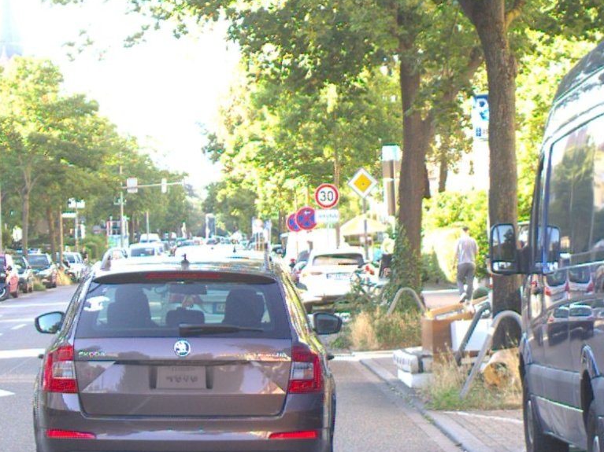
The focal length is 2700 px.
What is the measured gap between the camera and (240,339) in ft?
47.5

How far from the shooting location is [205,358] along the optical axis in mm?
14479

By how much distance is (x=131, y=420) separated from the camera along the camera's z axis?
569 inches

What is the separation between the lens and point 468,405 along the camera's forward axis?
24.8 metres

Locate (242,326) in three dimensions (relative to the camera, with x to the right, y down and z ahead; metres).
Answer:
(-0.33, 0.55, 14.65)

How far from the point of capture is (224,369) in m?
14.4

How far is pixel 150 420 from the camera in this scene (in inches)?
569

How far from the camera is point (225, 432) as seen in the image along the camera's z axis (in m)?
14.4

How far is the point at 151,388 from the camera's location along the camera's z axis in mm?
14258

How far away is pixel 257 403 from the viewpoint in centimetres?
1449
